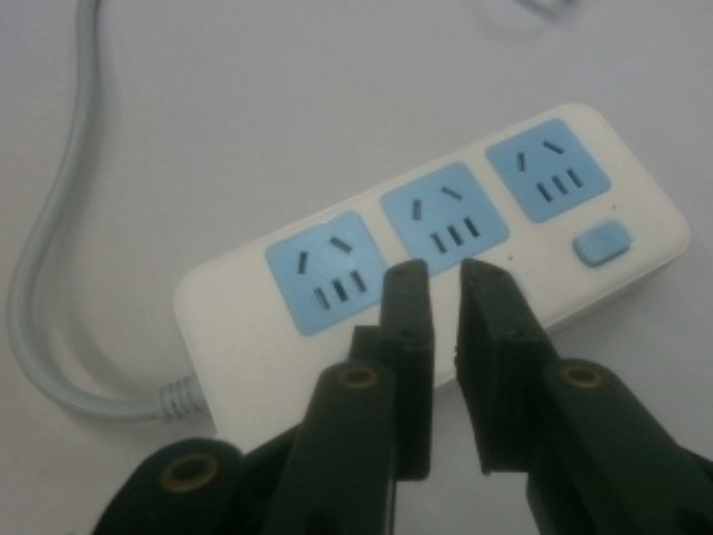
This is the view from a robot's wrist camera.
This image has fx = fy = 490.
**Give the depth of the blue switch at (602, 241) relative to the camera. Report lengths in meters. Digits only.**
0.151

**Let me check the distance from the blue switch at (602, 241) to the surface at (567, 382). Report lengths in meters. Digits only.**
0.101

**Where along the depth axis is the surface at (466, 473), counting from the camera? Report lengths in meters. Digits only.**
0.159

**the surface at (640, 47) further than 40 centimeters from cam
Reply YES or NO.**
NO

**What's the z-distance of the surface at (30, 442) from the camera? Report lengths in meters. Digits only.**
0.177

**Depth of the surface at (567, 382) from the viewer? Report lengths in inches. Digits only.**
2.6

